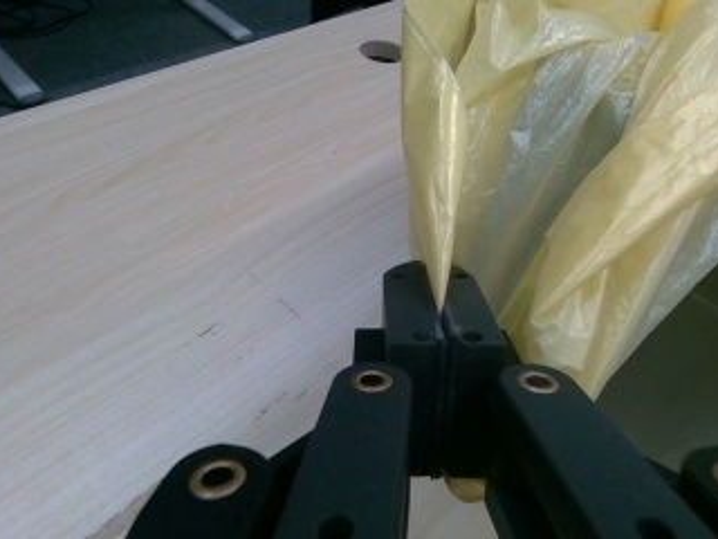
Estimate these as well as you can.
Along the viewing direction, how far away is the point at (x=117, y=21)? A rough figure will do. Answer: Approx. 1.86 m
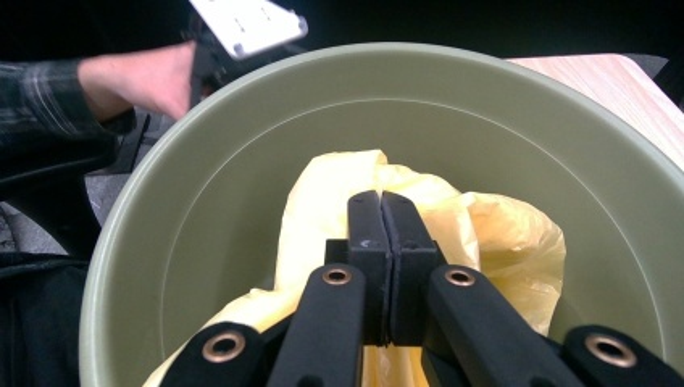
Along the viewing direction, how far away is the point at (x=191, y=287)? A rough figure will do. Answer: Approx. 0.16 m
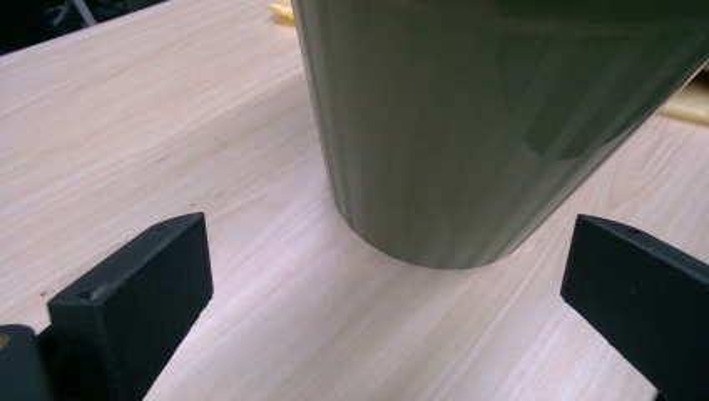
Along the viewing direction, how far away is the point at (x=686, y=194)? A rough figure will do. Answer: Approx. 0.27 m
